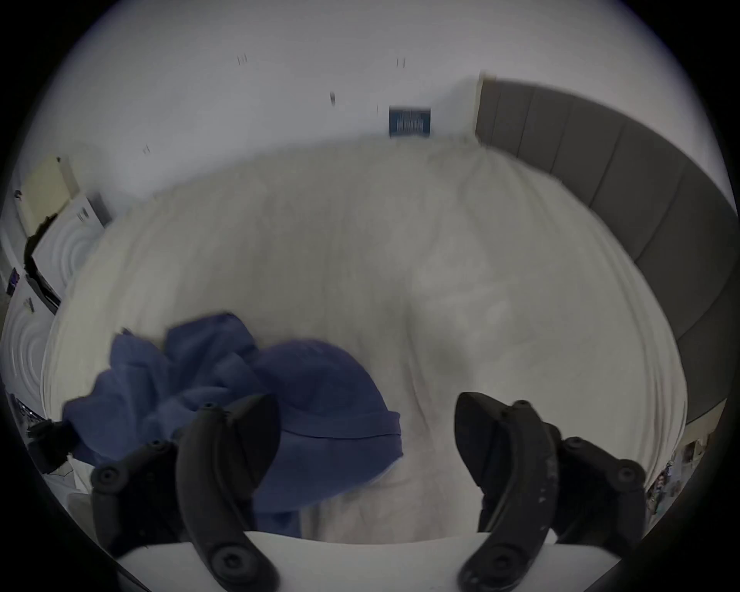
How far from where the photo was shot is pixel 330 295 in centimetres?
21.8

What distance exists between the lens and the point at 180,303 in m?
0.220

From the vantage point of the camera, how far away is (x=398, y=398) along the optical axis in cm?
15.9

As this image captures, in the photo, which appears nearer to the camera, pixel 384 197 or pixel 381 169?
pixel 384 197

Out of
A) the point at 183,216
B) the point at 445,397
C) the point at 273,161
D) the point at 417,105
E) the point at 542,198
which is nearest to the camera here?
the point at 445,397

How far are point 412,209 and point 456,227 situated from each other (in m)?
0.070

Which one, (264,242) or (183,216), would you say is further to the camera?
(183,216)

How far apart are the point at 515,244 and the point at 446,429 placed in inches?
9.45

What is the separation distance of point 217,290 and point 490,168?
0.564m

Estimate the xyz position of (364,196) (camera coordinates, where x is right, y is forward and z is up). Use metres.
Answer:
(-0.009, 0.325, 0.159)

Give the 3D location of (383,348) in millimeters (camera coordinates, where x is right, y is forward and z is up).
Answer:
(11, 184, -45)

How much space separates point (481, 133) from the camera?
23.21 inches

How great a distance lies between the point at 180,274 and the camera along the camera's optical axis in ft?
0.821

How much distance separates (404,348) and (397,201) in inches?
8.98

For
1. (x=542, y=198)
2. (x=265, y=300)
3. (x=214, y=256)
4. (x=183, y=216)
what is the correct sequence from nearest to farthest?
(x=265, y=300)
(x=214, y=256)
(x=542, y=198)
(x=183, y=216)

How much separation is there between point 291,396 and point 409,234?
224 millimetres

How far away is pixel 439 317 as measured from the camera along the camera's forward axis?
198mm

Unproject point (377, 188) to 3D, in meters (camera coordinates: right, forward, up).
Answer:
(0.013, 0.341, 0.183)

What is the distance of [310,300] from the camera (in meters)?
0.216

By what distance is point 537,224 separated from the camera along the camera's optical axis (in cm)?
26.8

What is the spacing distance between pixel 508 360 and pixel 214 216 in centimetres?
50.5

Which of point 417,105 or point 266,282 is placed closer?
point 266,282

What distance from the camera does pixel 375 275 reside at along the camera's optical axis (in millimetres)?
230
